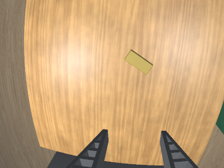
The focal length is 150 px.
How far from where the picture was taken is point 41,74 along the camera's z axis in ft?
1.404

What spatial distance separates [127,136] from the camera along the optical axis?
1.477 ft

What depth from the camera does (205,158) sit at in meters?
1.508

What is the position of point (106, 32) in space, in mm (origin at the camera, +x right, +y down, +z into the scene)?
(-14, -125, 360)

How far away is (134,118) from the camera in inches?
16.75

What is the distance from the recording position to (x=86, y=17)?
0.355 meters

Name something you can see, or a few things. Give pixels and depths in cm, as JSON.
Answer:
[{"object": "block", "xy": [138, 62], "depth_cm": 35.2}]

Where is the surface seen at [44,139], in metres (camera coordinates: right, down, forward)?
(-0.259, 0.205, 0.516)

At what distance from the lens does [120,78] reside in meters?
0.392

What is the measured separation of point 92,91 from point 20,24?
1.423m

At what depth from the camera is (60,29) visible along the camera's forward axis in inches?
14.79

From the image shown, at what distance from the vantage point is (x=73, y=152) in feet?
1.680

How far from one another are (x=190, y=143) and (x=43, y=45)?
54.3 centimetres
